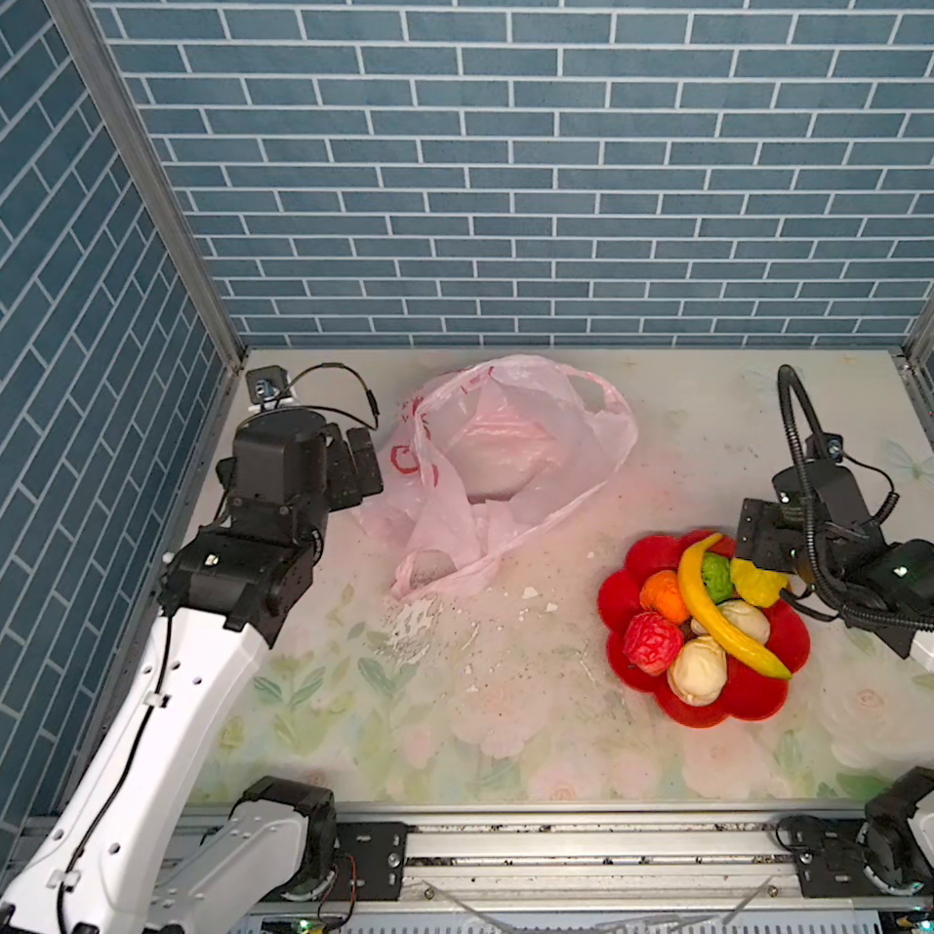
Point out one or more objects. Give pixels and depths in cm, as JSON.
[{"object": "red fake strawberry", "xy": [651, 639], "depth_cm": 83.3}]
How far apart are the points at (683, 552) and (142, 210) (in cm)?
87.6
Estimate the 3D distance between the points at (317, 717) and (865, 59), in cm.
104.3
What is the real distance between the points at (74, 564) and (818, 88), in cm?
108.7
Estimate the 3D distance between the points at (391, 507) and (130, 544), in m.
0.378
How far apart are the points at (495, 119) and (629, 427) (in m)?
0.443
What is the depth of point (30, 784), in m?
0.780
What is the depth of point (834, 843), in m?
0.759
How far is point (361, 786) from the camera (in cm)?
80.2
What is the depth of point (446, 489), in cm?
90.1
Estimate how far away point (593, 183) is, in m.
1.025
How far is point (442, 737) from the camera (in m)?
0.836
